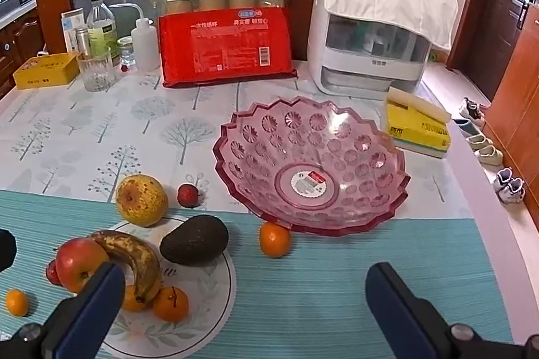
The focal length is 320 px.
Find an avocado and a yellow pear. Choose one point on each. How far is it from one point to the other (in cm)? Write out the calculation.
Avocado: at (194, 239), depth ≈ 35.6 cm
Yellow pear: at (141, 199), depth ≈ 38.6 cm
Gap in the image plane ≈ 8.5 cm
Depth gap = 38.6 - 35.6 = 3.0 cm
Straight-line distance = sqrt(gap in the image plane^2 + depth gap^2) = sqrt(8.5^2 + 3.0^2) = 9.0 cm
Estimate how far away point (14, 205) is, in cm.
42.4
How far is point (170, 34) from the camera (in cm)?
59.6
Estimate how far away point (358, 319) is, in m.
0.33
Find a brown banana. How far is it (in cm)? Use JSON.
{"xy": [135, 254], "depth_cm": 35.0}
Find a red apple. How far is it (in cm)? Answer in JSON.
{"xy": [80, 263], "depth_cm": 31.2}
